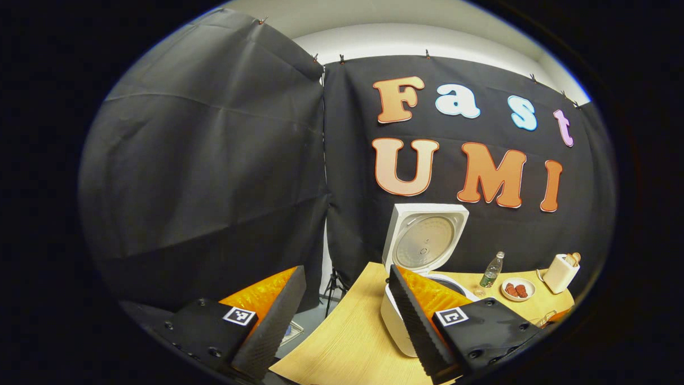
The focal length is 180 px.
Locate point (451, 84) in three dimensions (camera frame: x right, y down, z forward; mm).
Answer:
(566, -644, 647)

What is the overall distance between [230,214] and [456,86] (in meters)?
1.165

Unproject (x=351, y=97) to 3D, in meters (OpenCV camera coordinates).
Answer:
(0.050, -0.622, 0.914)

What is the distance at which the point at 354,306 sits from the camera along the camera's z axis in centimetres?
50.2

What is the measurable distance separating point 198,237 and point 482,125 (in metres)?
1.185

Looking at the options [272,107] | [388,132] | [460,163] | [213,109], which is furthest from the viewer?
[388,132]

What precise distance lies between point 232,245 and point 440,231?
584mm

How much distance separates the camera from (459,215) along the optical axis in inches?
15.09

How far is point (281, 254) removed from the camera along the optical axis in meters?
0.664

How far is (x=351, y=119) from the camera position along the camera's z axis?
36.26 inches

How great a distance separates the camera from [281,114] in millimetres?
642

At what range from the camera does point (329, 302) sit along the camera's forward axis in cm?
101.2

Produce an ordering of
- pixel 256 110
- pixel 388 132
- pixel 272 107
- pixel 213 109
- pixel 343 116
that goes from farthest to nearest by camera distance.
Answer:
1. pixel 343 116
2. pixel 388 132
3. pixel 272 107
4. pixel 256 110
5. pixel 213 109

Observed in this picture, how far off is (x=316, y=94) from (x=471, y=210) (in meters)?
1.067

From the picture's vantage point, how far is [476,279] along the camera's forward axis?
561 millimetres

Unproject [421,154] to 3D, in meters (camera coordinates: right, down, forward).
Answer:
(0.365, -0.200, 0.756)

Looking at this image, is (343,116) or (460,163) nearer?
(460,163)

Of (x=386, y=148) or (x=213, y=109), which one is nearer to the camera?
(x=213, y=109)

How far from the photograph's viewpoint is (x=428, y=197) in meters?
0.759

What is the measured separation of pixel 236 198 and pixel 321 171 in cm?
55.7

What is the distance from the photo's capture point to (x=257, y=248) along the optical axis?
1.795 feet

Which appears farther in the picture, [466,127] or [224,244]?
[466,127]

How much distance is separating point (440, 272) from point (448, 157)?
0.607 metres
